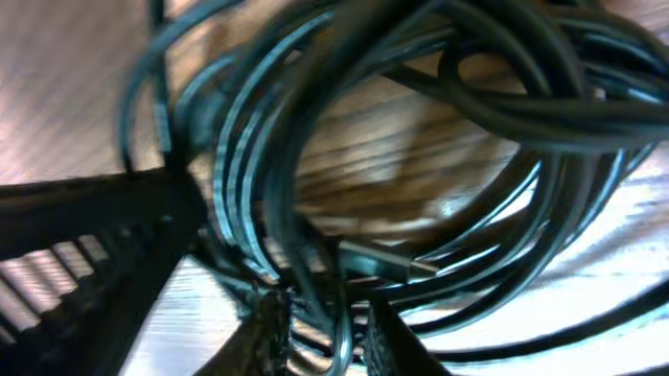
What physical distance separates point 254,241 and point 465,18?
8.9 centimetres

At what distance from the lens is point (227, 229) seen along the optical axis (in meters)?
0.120

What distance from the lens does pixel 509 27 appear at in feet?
0.217

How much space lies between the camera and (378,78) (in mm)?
87

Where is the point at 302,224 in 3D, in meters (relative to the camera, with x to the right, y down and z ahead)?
(-0.009, 0.012, 0.111)

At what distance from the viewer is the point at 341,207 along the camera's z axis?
0.112 metres

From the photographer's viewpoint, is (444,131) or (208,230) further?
(208,230)

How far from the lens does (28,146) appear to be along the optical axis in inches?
6.04

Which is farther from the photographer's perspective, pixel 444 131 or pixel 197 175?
pixel 197 175

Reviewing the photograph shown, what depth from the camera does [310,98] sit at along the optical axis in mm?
83

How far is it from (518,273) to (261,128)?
0.083m

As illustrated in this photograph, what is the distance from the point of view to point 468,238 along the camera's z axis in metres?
0.100

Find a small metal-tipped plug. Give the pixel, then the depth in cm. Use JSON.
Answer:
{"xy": [406, 267], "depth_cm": 10.4}

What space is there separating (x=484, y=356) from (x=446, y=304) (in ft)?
0.104

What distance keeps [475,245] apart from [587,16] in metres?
0.062

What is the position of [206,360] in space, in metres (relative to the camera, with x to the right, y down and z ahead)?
(-0.077, 0.107, 0.206)

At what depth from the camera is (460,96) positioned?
0.235 feet

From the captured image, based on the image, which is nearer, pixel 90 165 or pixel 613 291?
pixel 613 291
